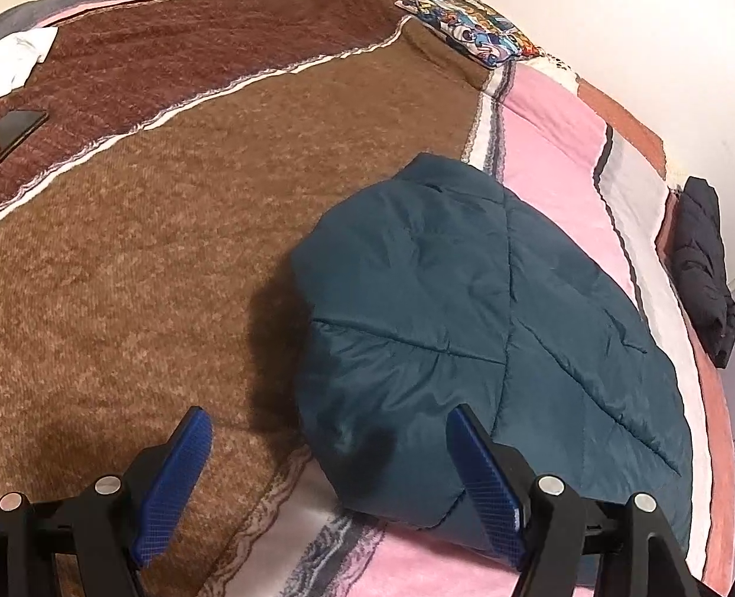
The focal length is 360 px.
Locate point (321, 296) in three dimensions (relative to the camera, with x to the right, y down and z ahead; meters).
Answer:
(-0.023, -0.001, 0.184)

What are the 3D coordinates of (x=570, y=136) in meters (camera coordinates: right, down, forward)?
(0.620, -0.487, 0.905)

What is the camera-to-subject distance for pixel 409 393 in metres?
0.17

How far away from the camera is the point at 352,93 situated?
1.587 ft

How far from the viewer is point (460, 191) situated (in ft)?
0.97

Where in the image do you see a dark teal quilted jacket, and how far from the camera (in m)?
(494, 339), 0.204 m

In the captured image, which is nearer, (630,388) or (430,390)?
(430,390)

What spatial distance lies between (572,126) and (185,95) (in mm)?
1052

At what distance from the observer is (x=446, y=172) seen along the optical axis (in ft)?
1.04

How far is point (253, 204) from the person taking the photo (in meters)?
0.28

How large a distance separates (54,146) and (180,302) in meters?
0.23

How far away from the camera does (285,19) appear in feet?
1.99

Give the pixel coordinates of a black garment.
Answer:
(704,274)

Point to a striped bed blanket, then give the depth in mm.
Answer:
(104,264), 201 mm

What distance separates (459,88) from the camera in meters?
0.79

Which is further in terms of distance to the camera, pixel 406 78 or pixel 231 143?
pixel 406 78

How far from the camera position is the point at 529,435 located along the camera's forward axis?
0.582ft

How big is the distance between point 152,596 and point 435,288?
0.788 ft

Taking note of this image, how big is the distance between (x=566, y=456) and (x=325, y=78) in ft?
1.81

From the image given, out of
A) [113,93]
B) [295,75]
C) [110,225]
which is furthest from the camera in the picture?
[295,75]
